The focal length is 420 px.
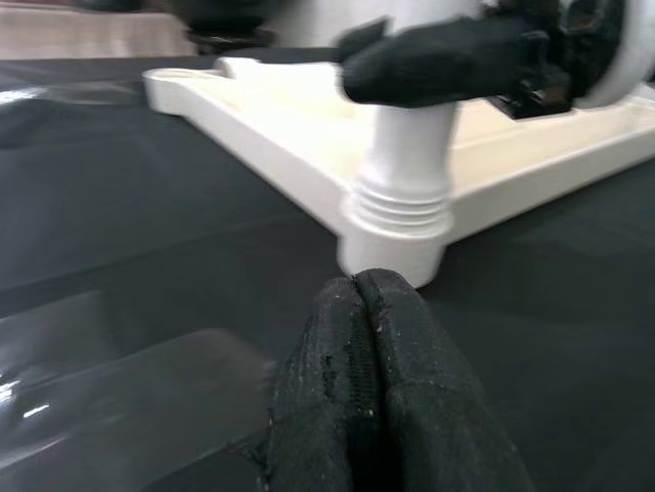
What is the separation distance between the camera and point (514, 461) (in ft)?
0.181

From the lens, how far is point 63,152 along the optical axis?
1.239 feet

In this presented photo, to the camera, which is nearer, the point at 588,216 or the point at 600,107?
the point at 600,107

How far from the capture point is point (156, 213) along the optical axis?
0.306 m

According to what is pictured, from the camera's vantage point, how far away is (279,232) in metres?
0.293

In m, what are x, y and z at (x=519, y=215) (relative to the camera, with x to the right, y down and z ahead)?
(0.152, -0.026, 0.329)

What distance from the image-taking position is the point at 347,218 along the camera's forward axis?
231 millimetres

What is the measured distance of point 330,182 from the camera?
0.897ft

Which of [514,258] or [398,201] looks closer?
[398,201]

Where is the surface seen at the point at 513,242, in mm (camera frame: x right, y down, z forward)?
(133, -5, 297)

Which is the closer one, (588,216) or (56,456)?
(56,456)

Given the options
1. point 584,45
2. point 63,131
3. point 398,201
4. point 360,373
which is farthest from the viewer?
point 63,131

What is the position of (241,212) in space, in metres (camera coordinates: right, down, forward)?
(-0.061, -0.027, 0.312)

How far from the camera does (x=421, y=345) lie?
6.7 centimetres

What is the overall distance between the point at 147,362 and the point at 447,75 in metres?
0.181

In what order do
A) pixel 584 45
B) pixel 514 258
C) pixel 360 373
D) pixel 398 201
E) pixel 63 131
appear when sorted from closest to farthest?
1. pixel 360 373
2. pixel 584 45
3. pixel 398 201
4. pixel 514 258
5. pixel 63 131

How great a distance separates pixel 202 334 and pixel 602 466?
186 millimetres

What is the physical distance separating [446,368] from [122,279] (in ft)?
0.744

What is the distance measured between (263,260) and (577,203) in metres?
0.272

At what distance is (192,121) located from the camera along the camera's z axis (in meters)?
0.431

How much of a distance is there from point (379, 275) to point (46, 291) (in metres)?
0.217

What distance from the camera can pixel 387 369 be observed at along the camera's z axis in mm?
66

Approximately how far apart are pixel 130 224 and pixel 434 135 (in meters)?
0.212
